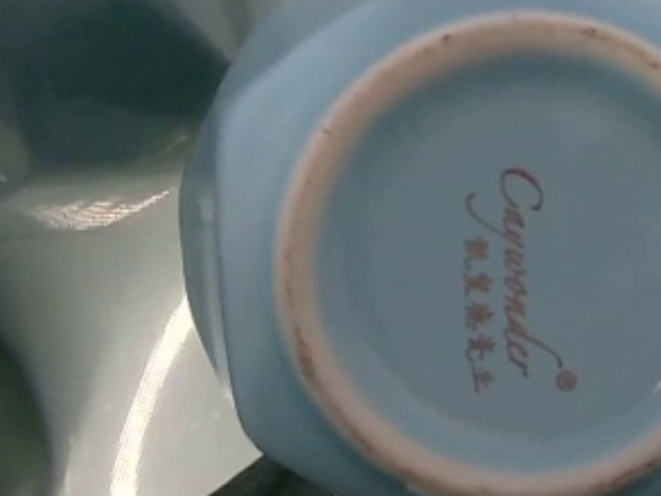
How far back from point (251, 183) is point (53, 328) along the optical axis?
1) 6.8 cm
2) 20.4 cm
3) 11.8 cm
3)
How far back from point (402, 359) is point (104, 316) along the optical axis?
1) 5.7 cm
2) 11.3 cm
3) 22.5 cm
2)
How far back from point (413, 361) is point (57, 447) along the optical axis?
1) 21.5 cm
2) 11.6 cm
2)
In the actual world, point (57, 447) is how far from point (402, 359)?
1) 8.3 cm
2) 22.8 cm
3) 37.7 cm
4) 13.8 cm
4)
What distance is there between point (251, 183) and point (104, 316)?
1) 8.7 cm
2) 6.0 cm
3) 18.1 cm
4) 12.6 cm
4)
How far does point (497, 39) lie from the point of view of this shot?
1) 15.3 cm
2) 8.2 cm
2)
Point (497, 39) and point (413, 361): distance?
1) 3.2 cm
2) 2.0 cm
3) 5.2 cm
1)
